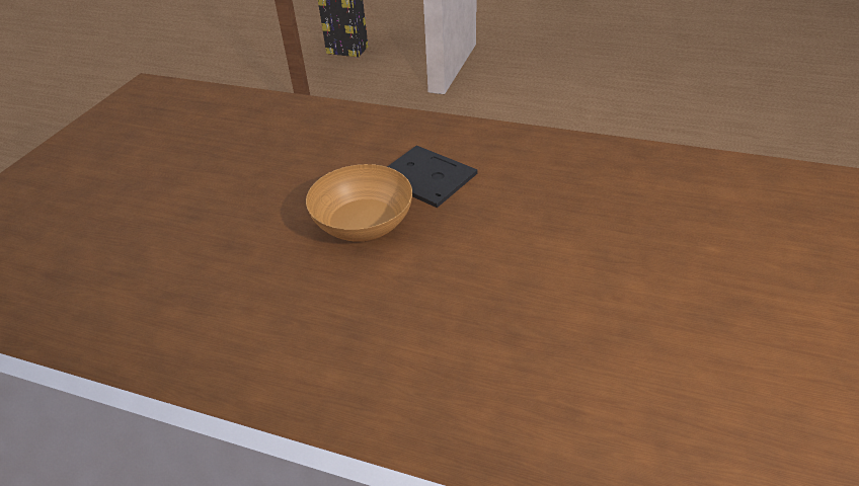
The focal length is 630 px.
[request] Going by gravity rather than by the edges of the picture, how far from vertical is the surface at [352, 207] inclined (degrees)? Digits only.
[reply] 88
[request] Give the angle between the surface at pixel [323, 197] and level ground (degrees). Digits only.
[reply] 57
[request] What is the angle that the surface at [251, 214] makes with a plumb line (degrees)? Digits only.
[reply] 90
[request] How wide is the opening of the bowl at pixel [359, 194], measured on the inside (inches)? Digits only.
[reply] 7
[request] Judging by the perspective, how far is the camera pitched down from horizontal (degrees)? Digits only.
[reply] 42
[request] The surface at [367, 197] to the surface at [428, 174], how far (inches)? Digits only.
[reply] 5
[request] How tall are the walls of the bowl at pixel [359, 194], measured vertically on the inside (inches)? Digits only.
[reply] 2
